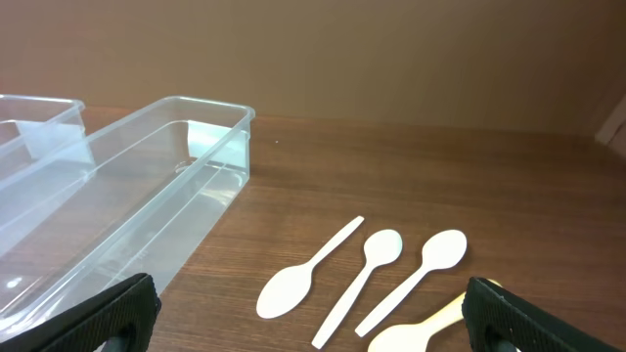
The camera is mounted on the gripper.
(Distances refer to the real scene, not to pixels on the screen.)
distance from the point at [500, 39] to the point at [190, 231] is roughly 0.578 m
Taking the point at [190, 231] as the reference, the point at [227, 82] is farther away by 0.278 m.
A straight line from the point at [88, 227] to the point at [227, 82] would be 0.352 m long.
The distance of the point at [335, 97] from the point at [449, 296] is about 0.414 m.
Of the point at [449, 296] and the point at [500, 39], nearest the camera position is the point at [449, 296].
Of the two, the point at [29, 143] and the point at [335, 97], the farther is the point at [335, 97].
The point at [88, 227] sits 0.350 m from the camera.
